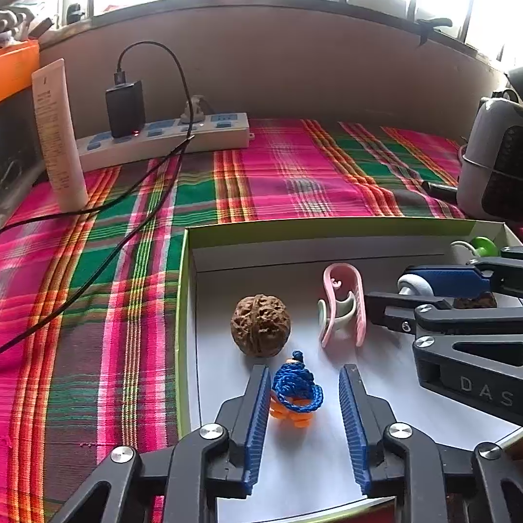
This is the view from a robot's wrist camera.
Query: If the camera image were flipped horizontally, on which side of the walnut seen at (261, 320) would the pink clip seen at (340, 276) appear, left or right?
Result: left
Query: Looking from the camera, where would a wedge on the pink clip stop it from drifting sideways into the walnut, left or right?
Result: left
